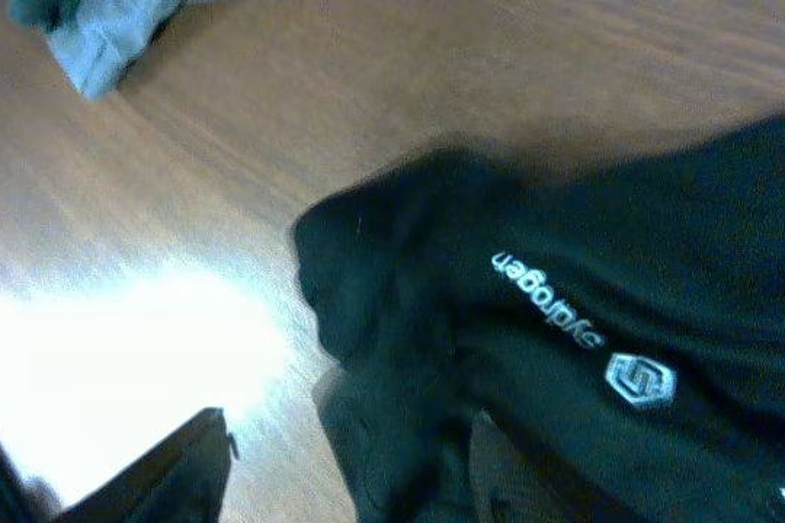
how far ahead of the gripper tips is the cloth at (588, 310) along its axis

I'd say 0.116 m.

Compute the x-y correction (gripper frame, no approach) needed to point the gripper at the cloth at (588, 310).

Move the gripper 0.109 m to the right and 0.040 m down.

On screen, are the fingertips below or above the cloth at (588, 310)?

The fingertips appear below the cloth at (588, 310) in the photo.

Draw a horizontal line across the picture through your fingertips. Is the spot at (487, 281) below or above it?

The spot at (487, 281) appears above the fingertips in the picture.

